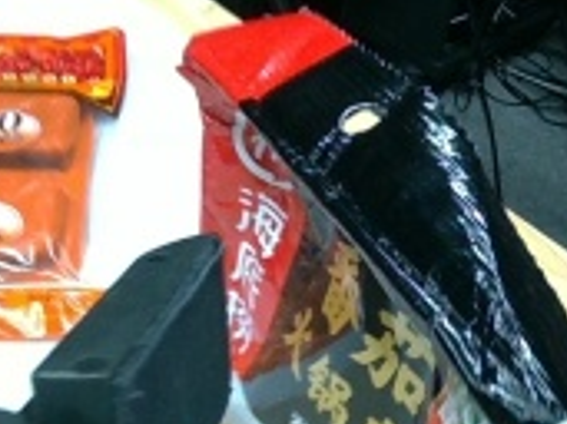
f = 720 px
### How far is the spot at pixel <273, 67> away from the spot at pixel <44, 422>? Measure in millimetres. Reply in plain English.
My estimate is 123 millimetres.

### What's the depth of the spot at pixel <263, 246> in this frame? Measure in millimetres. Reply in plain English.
Somewhere near 220 millimetres.

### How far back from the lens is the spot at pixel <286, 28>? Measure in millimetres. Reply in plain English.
192 millimetres or so.

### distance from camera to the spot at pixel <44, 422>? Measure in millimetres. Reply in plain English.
Depth: 70 millimetres.

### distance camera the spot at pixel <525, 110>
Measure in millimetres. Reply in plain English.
Looks like 1801 millimetres.

